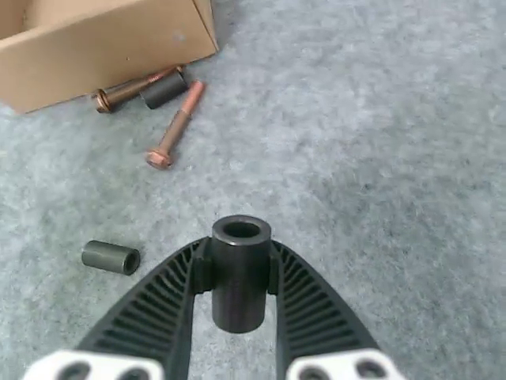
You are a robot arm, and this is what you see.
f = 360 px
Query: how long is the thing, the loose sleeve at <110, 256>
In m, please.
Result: It's 0.040 m long.
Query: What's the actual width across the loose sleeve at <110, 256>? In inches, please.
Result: Around 0.7 in across.
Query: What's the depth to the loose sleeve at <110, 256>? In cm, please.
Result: I'd estimate 23.6 cm.
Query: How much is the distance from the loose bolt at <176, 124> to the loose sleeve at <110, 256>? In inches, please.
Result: Around 4.1 in, point to point.
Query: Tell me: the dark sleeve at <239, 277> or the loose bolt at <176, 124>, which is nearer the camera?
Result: The dark sleeve, by the look of it.
